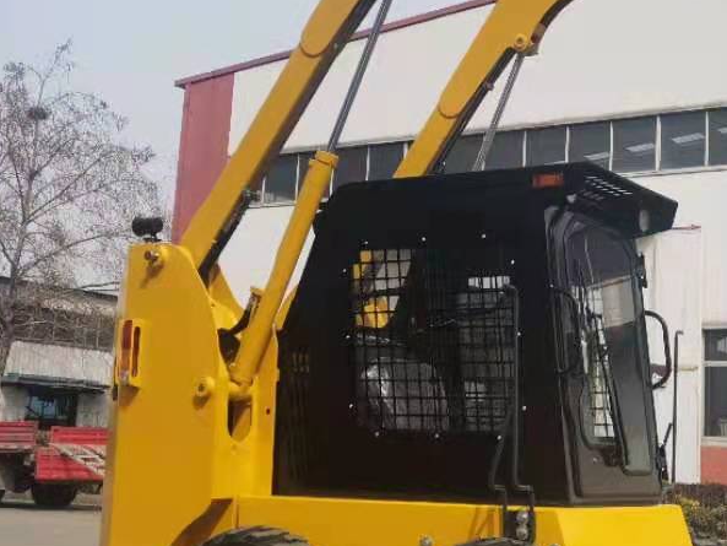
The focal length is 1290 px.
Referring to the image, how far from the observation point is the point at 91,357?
145 feet

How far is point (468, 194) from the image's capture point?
231 inches

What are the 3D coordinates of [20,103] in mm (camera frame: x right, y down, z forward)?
(-9256, -4622, 36030)

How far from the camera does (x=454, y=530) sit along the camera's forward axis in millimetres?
5402

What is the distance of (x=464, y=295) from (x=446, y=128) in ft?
4.89

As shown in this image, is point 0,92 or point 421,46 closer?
point 421,46

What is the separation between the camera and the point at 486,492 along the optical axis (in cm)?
555

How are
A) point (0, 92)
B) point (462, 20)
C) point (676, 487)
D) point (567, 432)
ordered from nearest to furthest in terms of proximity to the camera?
point (567, 432) → point (676, 487) → point (462, 20) → point (0, 92)

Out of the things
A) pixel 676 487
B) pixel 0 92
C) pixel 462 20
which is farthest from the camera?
pixel 0 92

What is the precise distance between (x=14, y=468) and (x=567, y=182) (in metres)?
19.8

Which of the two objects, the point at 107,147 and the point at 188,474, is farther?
the point at 107,147

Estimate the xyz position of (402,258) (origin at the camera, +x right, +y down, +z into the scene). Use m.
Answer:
(0.19, -0.07, 6.06)

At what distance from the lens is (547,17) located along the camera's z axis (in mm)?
6719

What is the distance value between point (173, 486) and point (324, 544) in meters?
0.85

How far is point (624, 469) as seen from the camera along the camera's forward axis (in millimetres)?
5910

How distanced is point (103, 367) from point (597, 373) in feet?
133

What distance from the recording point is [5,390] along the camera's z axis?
34.6 metres

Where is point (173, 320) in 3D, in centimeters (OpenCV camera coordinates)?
(-91, 23, 638)

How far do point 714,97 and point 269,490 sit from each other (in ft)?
54.0

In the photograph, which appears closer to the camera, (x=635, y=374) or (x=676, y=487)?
(x=635, y=374)

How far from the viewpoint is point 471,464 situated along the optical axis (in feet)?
18.6

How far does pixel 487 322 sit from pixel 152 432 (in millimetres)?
1748

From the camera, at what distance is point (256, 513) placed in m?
6.07
